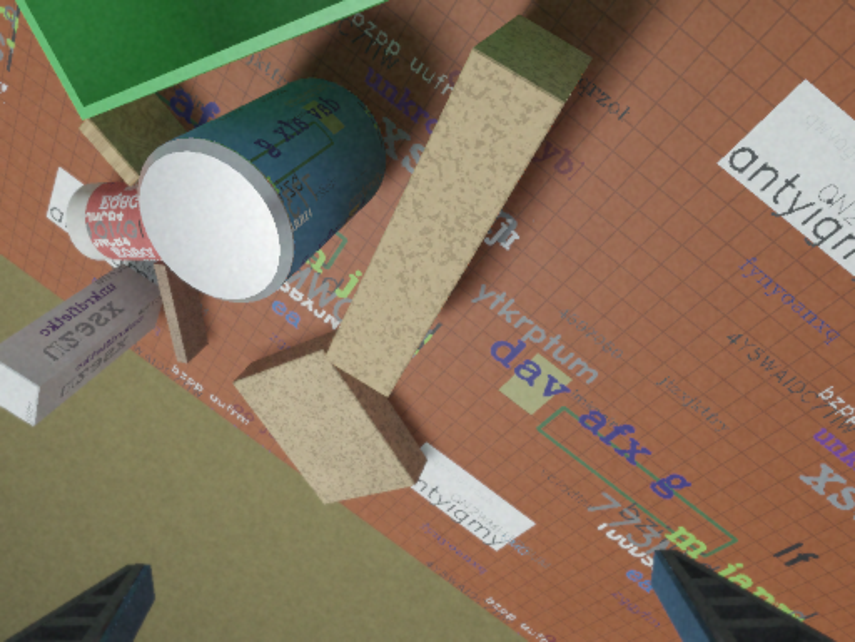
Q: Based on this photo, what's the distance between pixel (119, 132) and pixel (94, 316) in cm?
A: 12.8
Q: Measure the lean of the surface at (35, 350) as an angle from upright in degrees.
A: 0
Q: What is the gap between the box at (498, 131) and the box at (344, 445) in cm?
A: 4.6
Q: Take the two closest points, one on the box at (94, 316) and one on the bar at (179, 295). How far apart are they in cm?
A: 1.8
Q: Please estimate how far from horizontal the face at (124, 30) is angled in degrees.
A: 90
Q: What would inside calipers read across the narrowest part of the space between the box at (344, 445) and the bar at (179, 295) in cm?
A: 3.5
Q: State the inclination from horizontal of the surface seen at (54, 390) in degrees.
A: 90
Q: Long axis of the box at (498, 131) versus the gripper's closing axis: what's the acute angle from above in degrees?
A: 65
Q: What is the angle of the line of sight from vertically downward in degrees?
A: 38
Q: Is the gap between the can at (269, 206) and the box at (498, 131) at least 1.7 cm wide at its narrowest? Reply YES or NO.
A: YES
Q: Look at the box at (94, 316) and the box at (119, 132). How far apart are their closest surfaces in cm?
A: 10.8
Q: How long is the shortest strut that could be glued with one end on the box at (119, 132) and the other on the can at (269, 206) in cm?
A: 4.6
